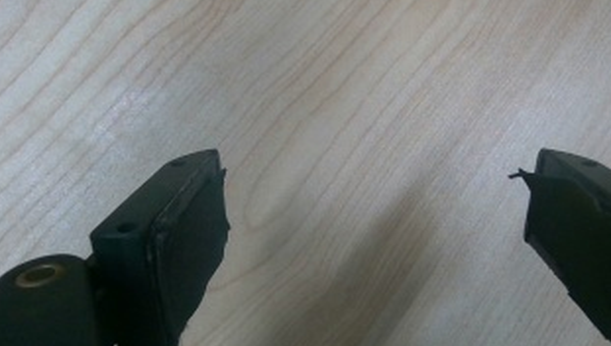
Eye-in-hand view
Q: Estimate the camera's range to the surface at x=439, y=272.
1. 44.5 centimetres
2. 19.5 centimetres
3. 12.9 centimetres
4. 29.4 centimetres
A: 3
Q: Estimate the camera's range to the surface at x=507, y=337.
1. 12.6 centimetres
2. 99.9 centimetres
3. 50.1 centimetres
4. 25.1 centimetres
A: 1
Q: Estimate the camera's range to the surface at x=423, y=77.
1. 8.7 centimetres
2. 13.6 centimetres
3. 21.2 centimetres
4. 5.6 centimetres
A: 2
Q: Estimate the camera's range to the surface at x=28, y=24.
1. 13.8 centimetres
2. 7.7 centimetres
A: 1
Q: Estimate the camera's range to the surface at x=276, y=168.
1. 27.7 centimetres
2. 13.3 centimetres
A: 2
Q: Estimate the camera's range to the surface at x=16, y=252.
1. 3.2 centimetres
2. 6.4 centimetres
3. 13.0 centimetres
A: 3
